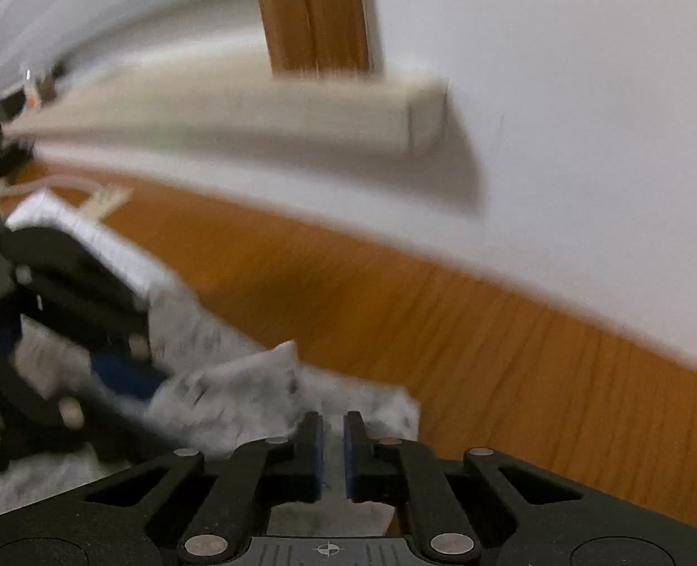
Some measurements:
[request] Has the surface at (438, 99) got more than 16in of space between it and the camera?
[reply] no
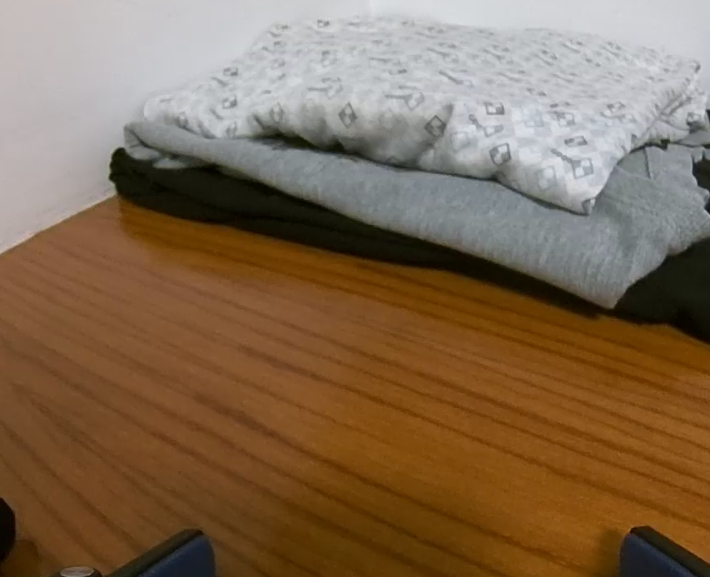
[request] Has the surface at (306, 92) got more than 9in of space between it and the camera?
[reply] yes
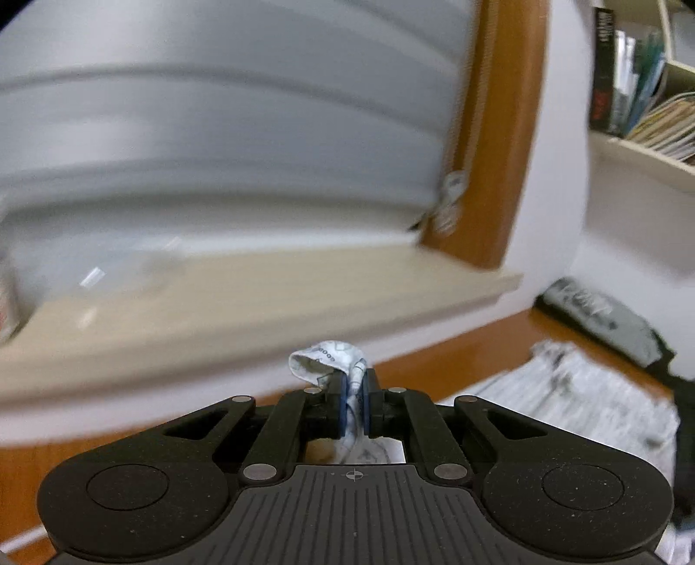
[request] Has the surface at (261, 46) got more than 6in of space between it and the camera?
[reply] yes
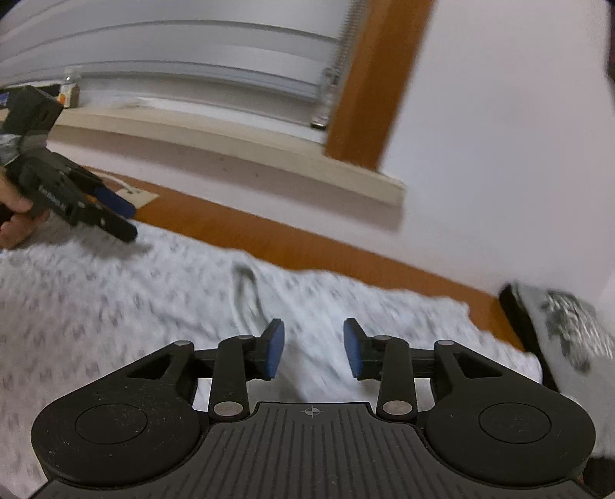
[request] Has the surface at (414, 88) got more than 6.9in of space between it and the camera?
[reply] yes
